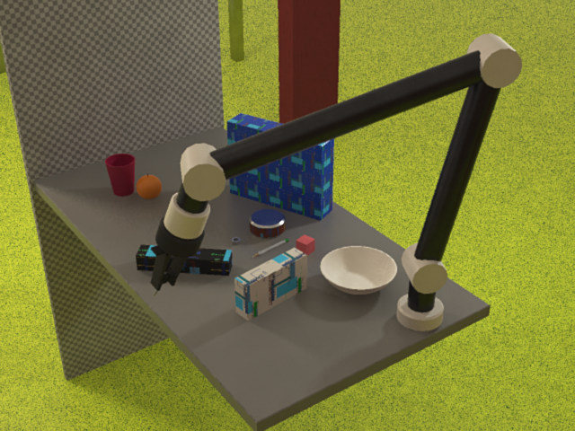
The cube at column 305, row 244 has a depth from the camera of one hundred eighty-eight centimetres.
Judging by eye, point column 154, row 224 is two hundred two centimetres from the camera.
The camera's distance to the bowl at column 358, row 269 comes out to one hundred eighty-four centimetres.
The z-distance from the camera to the box at column 193, row 265 is one hundred eighty-three centimetres.
In the real scene, the cube at column 305, row 244 and point column 157, row 285 are separated by forty-five centimetres, point to point.
Along the camera's viewing axis, point column 38, row 11 is two hundred three centimetres out.
The distance from point column 229, row 189 to point column 38, row 11 is sixty-four centimetres.
